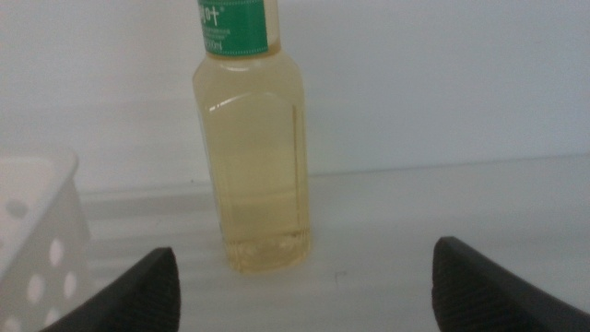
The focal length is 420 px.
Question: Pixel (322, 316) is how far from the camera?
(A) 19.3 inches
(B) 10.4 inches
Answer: (B)

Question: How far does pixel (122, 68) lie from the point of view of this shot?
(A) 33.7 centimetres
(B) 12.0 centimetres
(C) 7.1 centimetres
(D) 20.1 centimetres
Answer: (A)

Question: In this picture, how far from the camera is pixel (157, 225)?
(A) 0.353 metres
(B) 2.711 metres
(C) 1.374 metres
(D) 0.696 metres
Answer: (A)

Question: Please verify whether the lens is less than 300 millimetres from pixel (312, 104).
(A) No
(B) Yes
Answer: (A)

